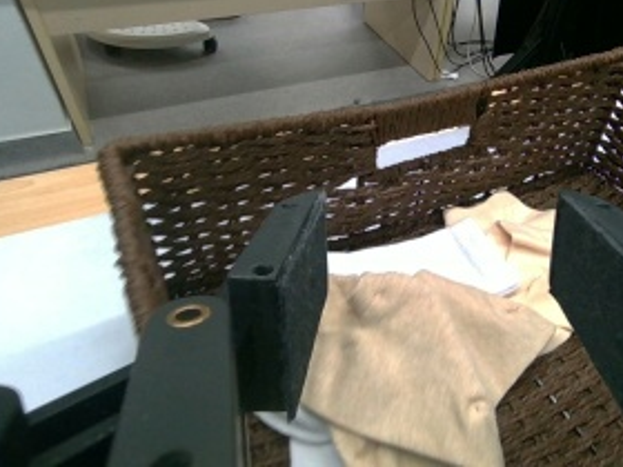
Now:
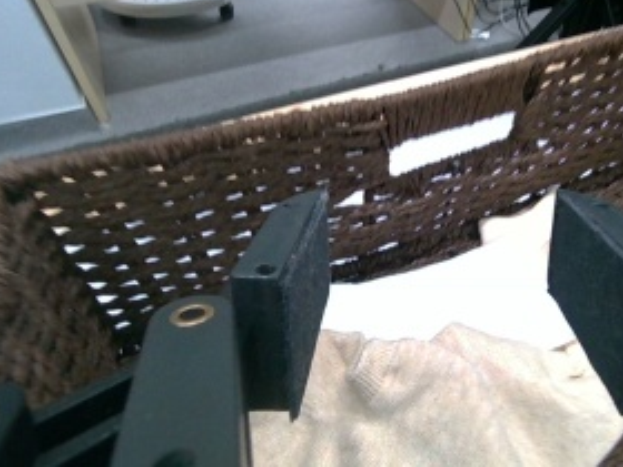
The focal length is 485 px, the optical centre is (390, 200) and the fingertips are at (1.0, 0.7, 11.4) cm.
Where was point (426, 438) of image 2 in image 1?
[404, 336]
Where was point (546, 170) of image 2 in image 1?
[494, 171]
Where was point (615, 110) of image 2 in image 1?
[546, 127]
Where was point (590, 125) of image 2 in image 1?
[528, 138]
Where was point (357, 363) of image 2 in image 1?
[354, 288]
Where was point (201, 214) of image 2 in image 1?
[240, 187]
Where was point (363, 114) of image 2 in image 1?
[360, 118]
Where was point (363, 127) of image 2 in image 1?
[359, 128]
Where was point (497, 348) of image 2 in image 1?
[454, 287]
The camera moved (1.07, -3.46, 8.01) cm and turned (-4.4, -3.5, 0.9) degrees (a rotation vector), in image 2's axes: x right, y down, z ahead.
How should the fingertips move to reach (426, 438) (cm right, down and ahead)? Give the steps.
Same point in image 1: (404, 336)
Lens distortion: small
Without the rotation = (404, 336) rotated by (4.4, 3.5, -0.9) degrees = (435, 297)
Shift in y = 297 - 438 = -141 px
Pixels from centre = 297 - 200 = 97 px
Depth = (focal length × move down - pixels from centre × move ahead) / shift = (485 × (-3.46) - 97 × 8.01) / (-141) = (-1678.1 - 776.97) / (-141) = -2455.07 / (-141) = 17.4 cm
Right of the camera = (x - centre x) × depth / focal length = (426 - 390) × 17.4 / 485 = 1.3 cm
Down from the camera = (y - centre y) × depth / focal length = (438 - 200) × 17.4 / 485 = 8.5 cm
From the fingertips = (right, down, depth) - fingertips = (1.3, 8.5, 17.4) - (1.0, 0.7, 11.4) = (0.3, 7.8, 6.0) cm
Between the fingers? no
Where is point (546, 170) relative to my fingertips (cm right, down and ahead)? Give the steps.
Same point in image 1: (494, 171)
Lens distortion: small
Without the rotation = (494, 171) rotated by (4.4, 3.5, -0.9) degrees = (526, 131)
Shift in y = 131 - 170 = -39 px
Pixels from centre = 131 - 200 = -69 px
Depth = (focal length × move down - pixels from centre × move ahead) / shift = (485 × (-3.46) - (-69) × 8.01) / (-39) = (-1678.1 - (-552.69)) / (-39) = -1125.41 / (-39) = 28.9 cm
Right of the camera = (x - centre x) × depth / focal length = (546 - 390) × 28.9 / 485 = 9.3 cm
Down from the camera = (y - centre y) × depth / focal length = (170 - 200) × 28.9 / 485 = -1.8 cm
From the fingertips = (right, down, depth) - fingertips = (9.3, -1.8, 28.9) - (1.0, 0.7, 11.4) = (8.3, -2.5, 17.5) cm
Between the fingers? no
